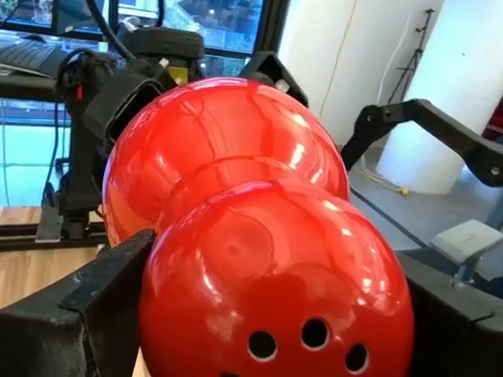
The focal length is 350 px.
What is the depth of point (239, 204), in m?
0.076
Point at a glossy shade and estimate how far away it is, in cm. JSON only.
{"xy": [224, 133], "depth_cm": 12.1}
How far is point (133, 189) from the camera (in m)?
0.125
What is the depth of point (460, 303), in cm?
6.2
